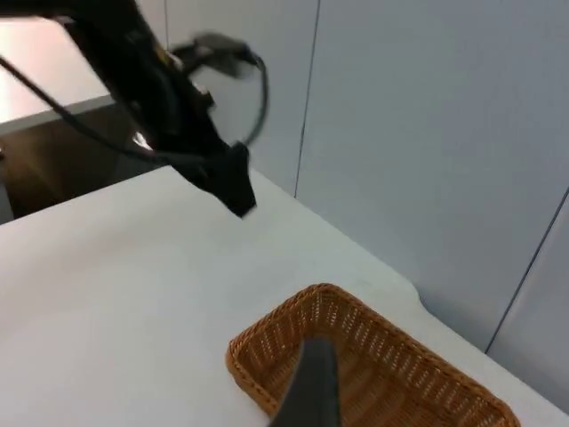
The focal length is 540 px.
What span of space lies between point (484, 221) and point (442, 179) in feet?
0.255

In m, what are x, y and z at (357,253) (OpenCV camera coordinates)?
(0.123, 0.040, 0.892)

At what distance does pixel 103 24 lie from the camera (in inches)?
15.86

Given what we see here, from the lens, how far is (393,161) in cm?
78.2

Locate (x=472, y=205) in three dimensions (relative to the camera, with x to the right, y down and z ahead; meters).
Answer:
(0.245, -0.030, 0.706)

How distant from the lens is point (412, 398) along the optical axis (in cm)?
67.2

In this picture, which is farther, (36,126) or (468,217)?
(36,126)

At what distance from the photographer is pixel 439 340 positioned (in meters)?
0.760

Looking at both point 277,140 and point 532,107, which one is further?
point 277,140

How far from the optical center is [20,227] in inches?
33.89

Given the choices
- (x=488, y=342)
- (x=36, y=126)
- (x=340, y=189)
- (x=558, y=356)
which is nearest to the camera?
(x=558, y=356)

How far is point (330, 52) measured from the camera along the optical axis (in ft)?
2.597

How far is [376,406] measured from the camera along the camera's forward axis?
25.95 inches

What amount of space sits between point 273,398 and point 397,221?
0.353m

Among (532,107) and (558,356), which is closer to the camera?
(532,107)

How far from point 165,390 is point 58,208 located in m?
0.412

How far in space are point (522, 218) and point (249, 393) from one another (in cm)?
38.3

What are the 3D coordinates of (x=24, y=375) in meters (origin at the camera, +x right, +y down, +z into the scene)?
(-0.309, 0.176, 0.654)

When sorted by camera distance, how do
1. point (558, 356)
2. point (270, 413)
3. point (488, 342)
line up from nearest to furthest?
1. point (270, 413)
2. point (558, 356)
3. point (488, 342)

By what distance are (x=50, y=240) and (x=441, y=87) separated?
61.1 cm

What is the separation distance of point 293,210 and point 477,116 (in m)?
0.395

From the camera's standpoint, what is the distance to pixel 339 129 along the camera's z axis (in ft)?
2.762

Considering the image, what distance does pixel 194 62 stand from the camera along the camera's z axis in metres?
0.472
